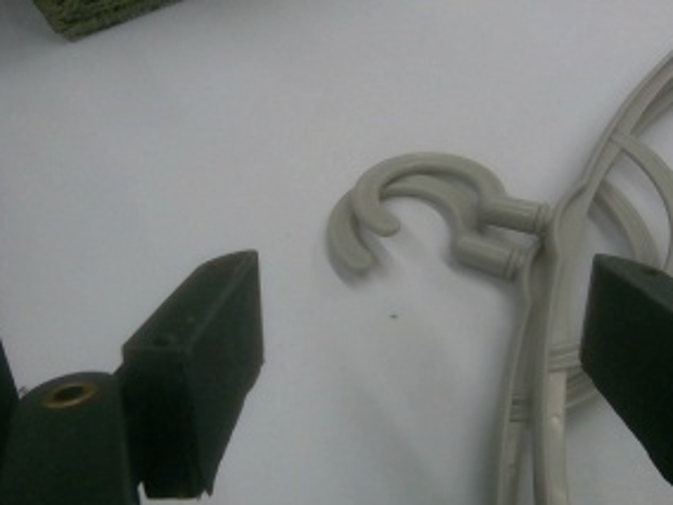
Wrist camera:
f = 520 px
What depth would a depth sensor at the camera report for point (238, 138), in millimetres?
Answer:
approximately 265 mm
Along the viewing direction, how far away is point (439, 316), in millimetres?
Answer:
approximately 199 mm
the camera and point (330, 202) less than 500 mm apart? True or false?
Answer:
true
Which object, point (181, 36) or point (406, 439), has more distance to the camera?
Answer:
point (181, 36)
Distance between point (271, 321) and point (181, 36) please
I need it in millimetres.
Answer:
approximately 209 mm
